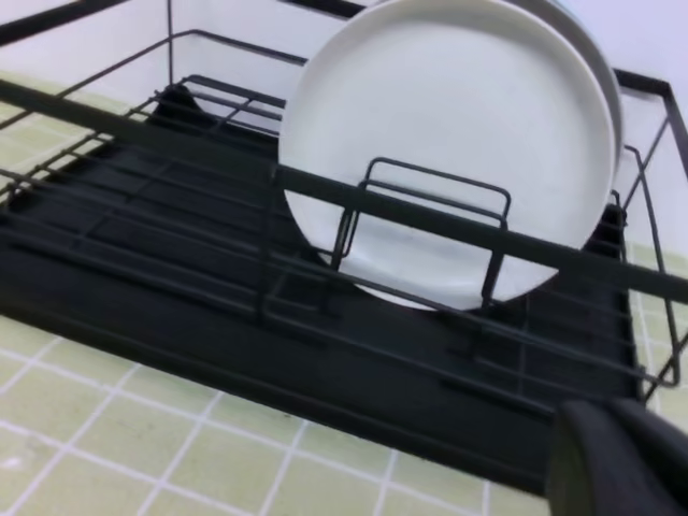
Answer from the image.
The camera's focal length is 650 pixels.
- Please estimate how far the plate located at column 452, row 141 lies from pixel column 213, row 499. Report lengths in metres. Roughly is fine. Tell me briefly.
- Straight line: 0.24 metres.
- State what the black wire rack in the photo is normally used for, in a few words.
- Holding and drying dishes
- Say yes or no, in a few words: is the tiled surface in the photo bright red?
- No, it isn't.
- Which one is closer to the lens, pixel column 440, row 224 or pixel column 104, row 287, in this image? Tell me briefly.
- It looks like pixel column 440, row 224 is nearer.
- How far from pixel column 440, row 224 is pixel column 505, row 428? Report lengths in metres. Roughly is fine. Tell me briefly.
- Around 0.12 metres, point to point.
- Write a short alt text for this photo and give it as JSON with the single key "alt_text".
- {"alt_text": "A white plate standing upright in a black wire dish rack on a tiled counter"}
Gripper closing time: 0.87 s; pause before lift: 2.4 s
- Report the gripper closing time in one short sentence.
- The gripper closing time is 0.87 s.
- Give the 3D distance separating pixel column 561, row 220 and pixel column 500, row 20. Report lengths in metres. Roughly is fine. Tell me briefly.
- I'd say 0.12 metres.
